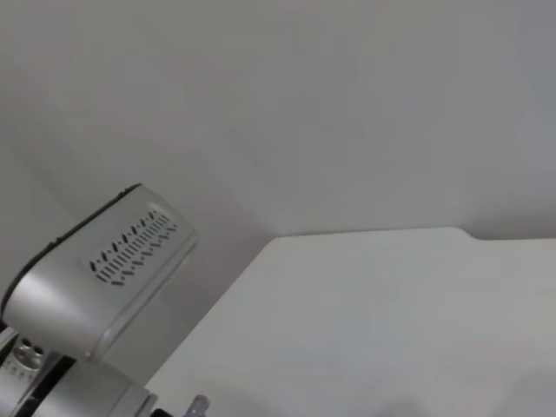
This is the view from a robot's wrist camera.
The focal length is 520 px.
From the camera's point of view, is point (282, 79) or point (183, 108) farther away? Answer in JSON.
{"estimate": "point (183, 108)"}
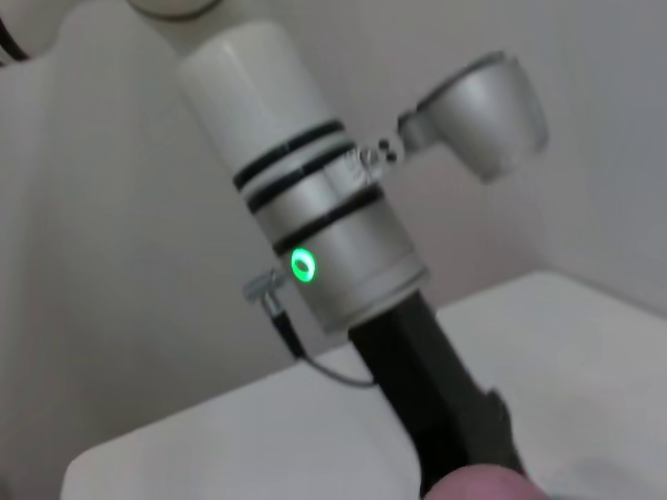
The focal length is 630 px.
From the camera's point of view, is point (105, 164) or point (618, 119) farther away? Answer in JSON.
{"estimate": "point (105, 164)"}
